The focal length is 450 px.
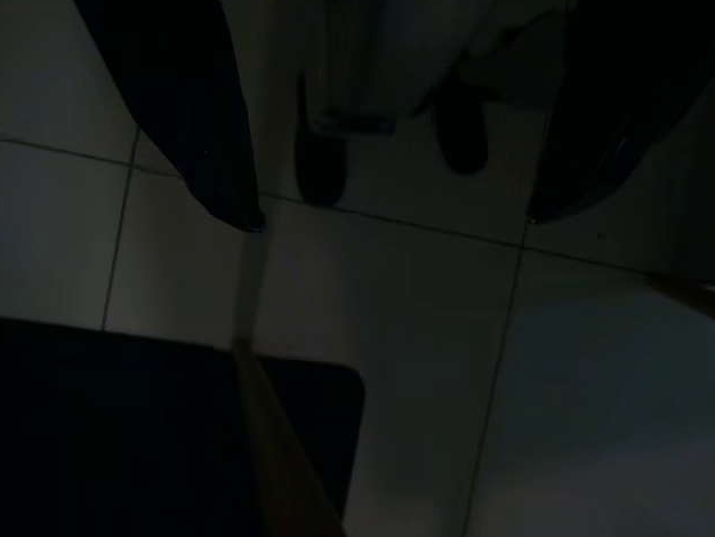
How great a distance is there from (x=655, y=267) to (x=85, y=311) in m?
0.998

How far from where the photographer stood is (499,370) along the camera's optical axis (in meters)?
0.799

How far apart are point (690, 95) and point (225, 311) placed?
69.9 cm

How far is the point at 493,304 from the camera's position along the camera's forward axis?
2.564ft

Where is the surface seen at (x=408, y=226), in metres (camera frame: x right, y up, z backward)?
(0.083, 0.067, -0.739)

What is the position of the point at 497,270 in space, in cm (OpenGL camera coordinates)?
(24.0, -0.3, -77.4)

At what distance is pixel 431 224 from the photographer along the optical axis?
29.28 inches

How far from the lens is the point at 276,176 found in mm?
707

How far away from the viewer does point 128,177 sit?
686mm

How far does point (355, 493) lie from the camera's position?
78.2 cm

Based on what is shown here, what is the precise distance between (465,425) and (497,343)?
159 mm

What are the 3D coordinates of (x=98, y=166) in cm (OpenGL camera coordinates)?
(-39.0, 15.4, -68.1)

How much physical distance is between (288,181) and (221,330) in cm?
25.9

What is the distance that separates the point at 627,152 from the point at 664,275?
3.061ft

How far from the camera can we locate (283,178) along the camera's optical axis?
708 millimetres

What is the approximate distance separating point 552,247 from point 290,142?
48.0cm

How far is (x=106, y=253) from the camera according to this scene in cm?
69.0

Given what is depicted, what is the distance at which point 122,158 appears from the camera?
0.685 meters
